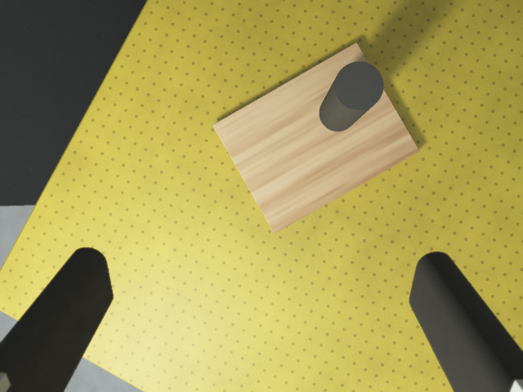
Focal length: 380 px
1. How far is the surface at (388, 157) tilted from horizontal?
~0°
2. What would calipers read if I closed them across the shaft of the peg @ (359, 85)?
~0.028 m
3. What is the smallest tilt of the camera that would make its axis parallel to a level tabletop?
~89°
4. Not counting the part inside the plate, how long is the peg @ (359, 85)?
~0.068 m
